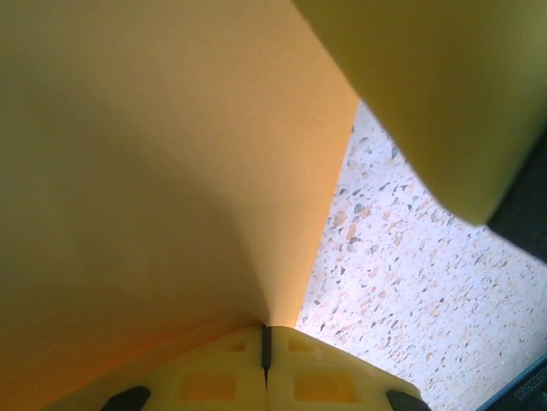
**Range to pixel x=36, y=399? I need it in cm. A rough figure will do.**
About 7 cm.

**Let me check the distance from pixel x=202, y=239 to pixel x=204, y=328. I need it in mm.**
About 23 mm.

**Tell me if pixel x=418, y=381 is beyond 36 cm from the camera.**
No.

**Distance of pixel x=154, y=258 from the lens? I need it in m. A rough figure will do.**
About 0.07 m.

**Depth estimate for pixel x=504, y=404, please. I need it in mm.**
About 281 mm.

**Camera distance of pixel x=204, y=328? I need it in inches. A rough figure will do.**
About 3 in.

